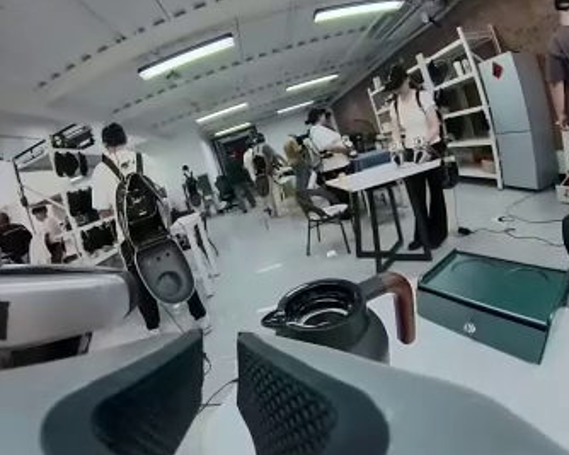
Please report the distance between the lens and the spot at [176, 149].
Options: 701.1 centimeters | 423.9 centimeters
423.9 centimeters
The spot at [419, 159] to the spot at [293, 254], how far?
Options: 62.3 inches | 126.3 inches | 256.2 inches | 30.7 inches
62.3 inches
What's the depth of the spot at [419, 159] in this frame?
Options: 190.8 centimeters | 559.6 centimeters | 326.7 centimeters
190.8 centimeters
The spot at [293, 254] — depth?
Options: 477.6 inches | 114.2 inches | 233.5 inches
114.2 inches
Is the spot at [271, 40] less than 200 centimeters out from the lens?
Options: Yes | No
No
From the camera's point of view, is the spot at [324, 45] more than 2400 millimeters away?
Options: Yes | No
Yes
